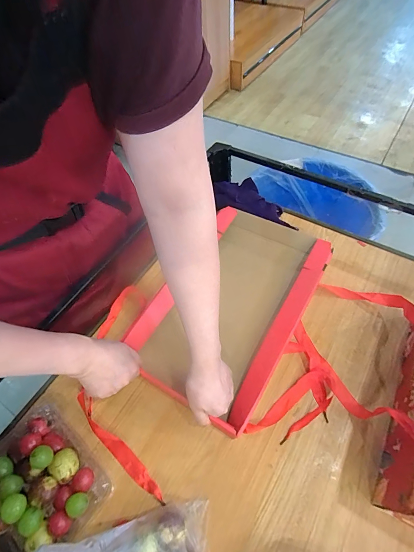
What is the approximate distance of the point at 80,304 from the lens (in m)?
0.543

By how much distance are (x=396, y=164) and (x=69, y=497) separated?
2.105 metres

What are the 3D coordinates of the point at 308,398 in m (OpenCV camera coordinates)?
(0.173, 0.207, 0.496)

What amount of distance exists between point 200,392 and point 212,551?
0.207 meters

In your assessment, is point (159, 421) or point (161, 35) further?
point (159, 421)

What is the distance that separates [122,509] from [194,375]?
23.0 cm

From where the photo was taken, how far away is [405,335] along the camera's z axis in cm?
54.3

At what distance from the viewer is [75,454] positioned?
17.66 inches

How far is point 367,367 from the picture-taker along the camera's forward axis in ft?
1.722

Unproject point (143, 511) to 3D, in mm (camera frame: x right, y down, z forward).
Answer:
(-93, 346, 429)

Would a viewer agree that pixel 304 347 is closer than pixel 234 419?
No

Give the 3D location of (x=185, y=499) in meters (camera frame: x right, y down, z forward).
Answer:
(-0.031, 0.328, 0.429)

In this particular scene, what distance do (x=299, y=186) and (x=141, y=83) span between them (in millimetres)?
1048

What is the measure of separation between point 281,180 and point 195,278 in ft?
3.026

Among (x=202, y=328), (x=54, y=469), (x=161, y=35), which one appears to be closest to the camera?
(x=161, y=35)

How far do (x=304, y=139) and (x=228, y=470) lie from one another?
2038mm

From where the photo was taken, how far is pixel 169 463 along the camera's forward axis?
456mm

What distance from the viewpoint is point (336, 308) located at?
23.30 inches

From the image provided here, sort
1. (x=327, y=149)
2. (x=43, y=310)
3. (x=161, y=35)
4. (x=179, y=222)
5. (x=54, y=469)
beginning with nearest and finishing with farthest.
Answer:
(x=161, y=35)
(x=179, y=222)
(x=54, y=469)
(x=43, y=310)
(x=327, y=149)

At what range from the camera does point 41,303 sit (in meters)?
0.485

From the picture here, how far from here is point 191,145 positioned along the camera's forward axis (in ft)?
0.880

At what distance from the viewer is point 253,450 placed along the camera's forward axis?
0.462 metres

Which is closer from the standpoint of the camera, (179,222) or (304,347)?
(179,222)
